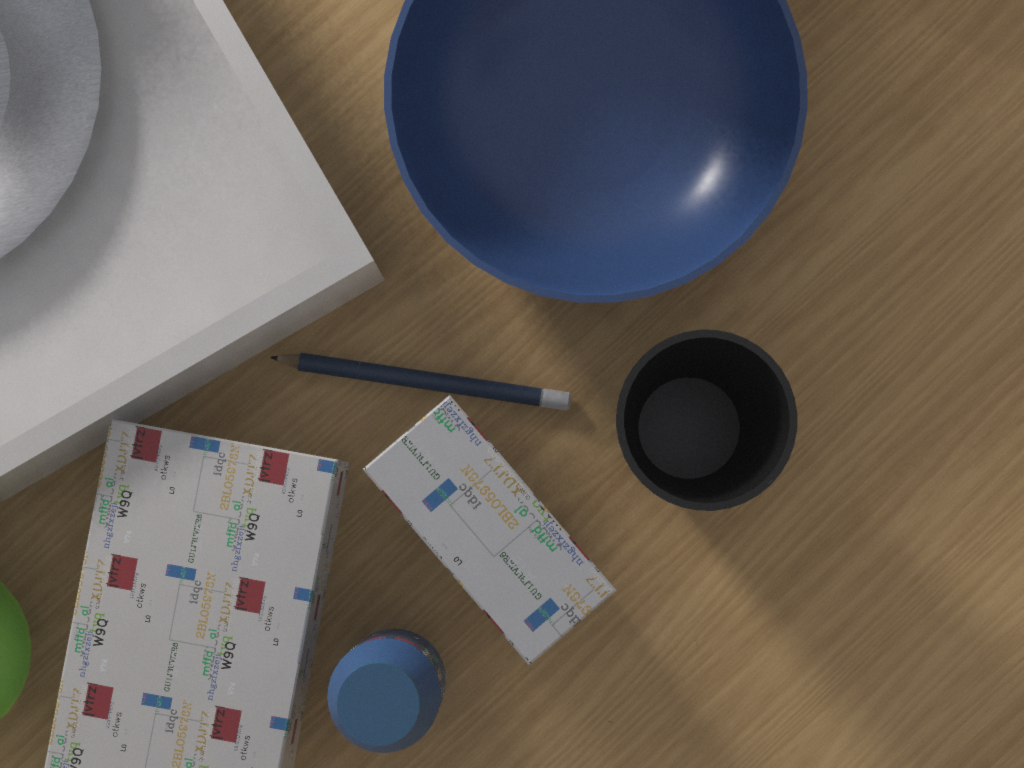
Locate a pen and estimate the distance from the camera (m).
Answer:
(427, 380), 0.922 m

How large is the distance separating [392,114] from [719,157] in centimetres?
14.0

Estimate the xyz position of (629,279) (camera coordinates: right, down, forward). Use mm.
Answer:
(48, -42, 902)

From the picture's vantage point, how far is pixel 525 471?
927 millimetres

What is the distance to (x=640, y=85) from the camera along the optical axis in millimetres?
932

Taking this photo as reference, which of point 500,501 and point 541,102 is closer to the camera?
point 500,501

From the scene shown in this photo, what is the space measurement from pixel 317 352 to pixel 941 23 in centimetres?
29.7

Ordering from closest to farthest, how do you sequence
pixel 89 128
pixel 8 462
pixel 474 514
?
1. pixel 474 514
2. pixel 8 462
3. pixel 89 128

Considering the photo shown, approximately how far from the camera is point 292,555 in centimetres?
86.2

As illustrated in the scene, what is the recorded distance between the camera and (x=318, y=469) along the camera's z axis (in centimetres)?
86.4

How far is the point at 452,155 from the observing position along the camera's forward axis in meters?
0.92

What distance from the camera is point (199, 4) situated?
33.96 inches

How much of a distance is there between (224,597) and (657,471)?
18.2 centimetres

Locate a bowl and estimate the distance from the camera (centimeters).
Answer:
[595, 134], 93.1 centimeters

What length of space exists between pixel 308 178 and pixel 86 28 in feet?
0.43

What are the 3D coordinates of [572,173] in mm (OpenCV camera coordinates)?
(25, -88, 930)

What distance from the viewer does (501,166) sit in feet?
3.05

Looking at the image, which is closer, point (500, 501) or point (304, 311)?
point (500, 501)

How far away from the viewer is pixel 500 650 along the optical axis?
0.92m
